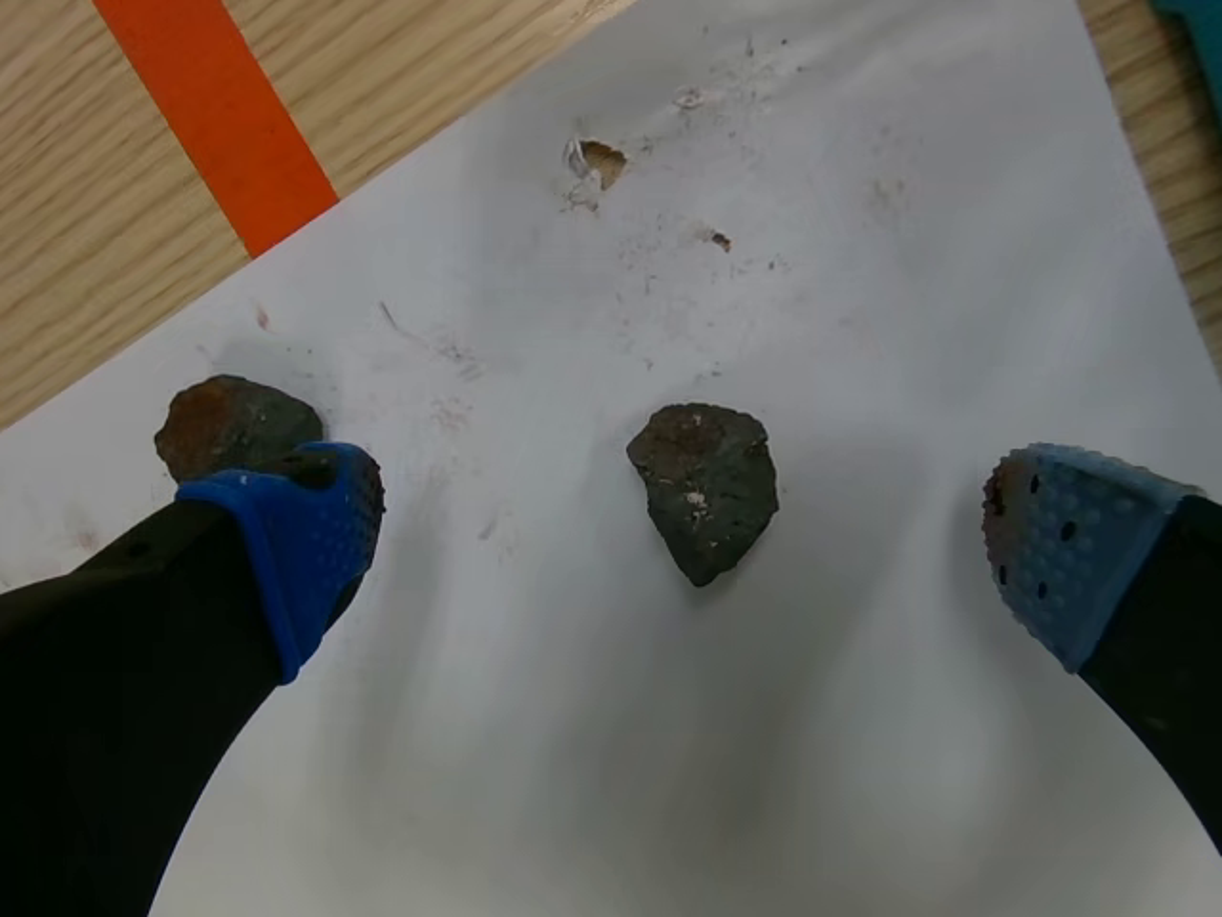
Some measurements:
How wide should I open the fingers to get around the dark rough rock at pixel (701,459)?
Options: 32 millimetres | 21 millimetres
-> 21 millimetres
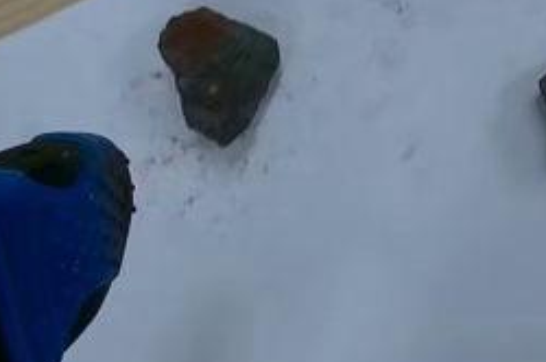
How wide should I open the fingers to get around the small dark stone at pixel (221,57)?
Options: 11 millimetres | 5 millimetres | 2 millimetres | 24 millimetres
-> 24 millimetres
